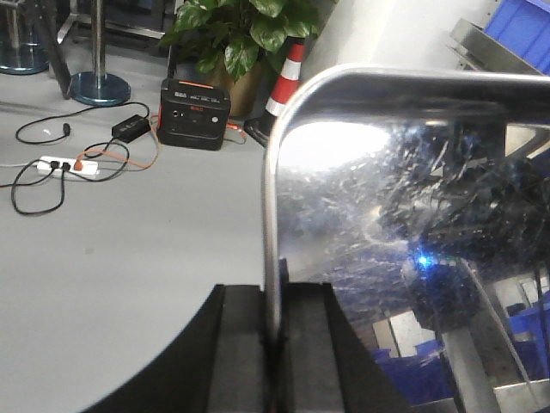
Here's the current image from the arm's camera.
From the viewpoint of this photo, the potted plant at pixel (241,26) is 187 centimeters away.
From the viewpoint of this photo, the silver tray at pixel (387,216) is 19 centimeters away.
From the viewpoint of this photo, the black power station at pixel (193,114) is 182 centimeters away.
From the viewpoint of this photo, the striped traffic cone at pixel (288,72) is 196 centimeters away.
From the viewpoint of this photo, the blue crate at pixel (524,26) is 118 centimeters away.
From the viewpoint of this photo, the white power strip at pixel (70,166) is 162 centimeters away.
